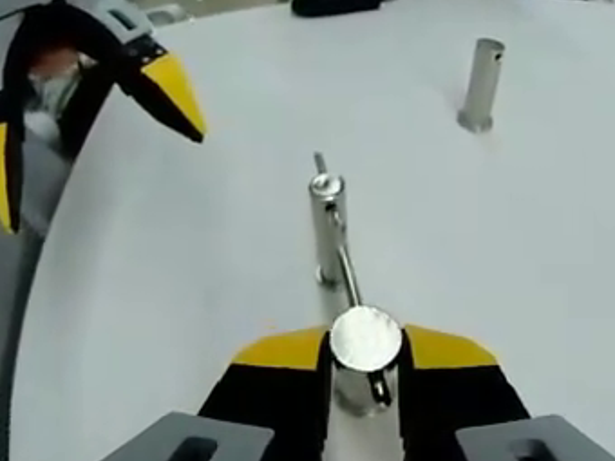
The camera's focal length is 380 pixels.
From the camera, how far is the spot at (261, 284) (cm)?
18.7
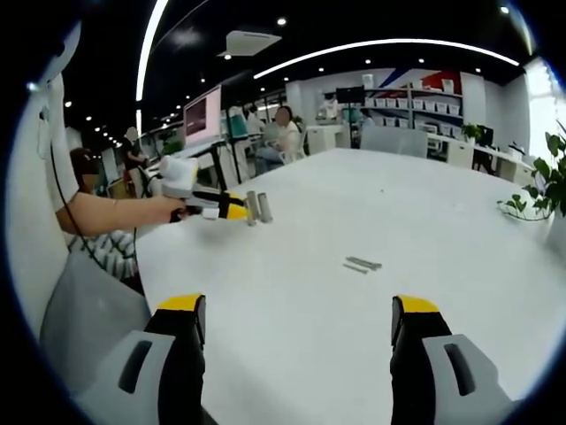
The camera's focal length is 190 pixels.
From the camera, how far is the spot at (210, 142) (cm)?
69.3
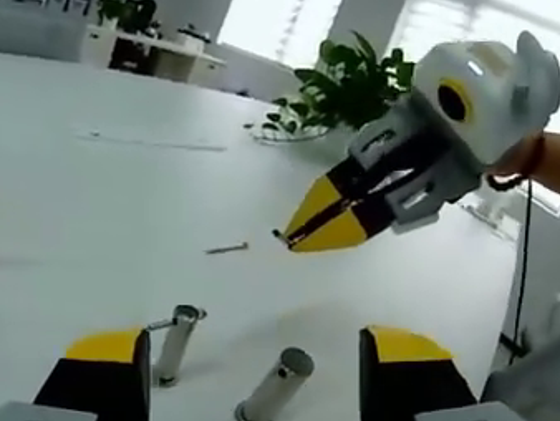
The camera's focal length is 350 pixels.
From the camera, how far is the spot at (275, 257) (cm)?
38.9
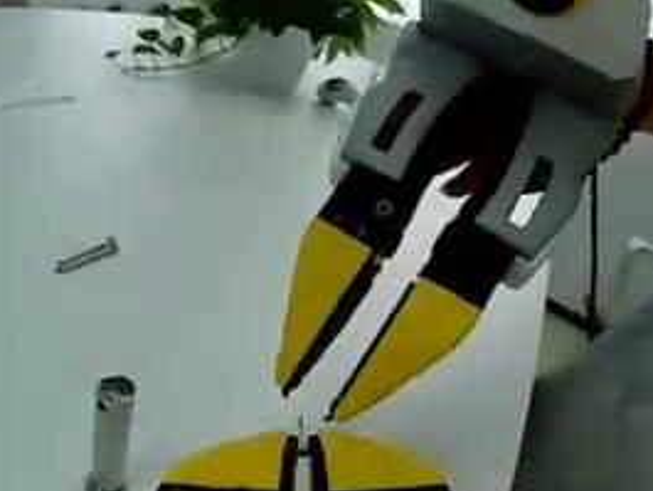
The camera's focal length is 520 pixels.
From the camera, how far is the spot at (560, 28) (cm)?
13.1
